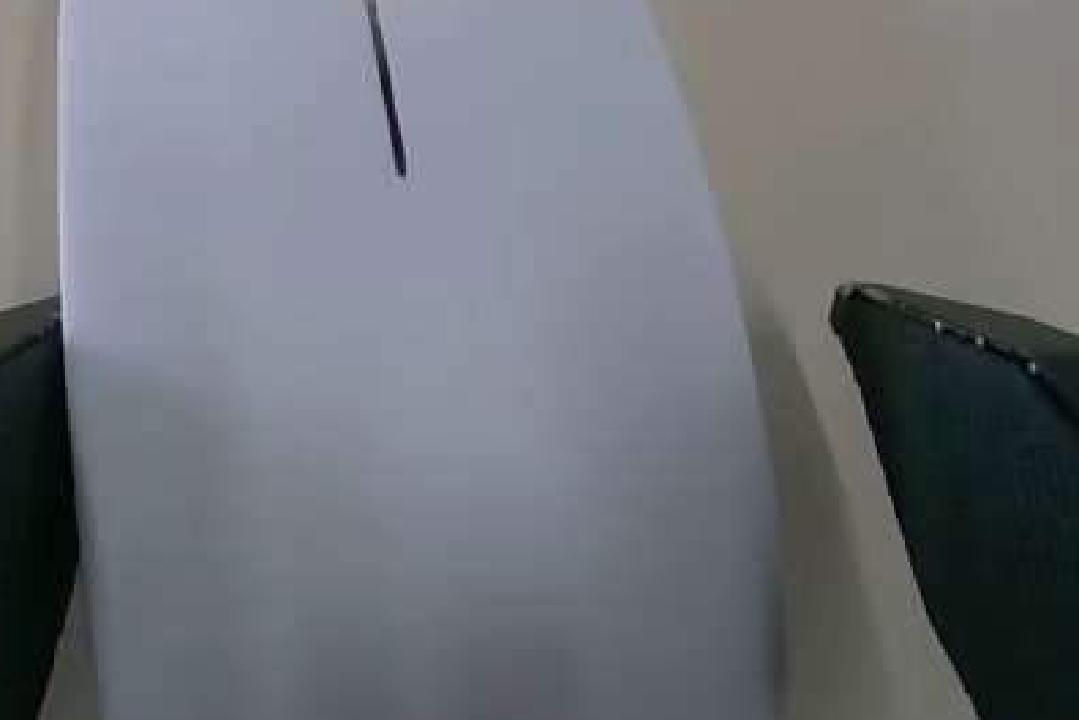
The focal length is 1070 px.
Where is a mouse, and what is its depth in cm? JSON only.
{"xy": [431, 514], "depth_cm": 8.0}
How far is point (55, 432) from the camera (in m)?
0.085
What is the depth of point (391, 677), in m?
0.076
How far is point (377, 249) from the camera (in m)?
0.089
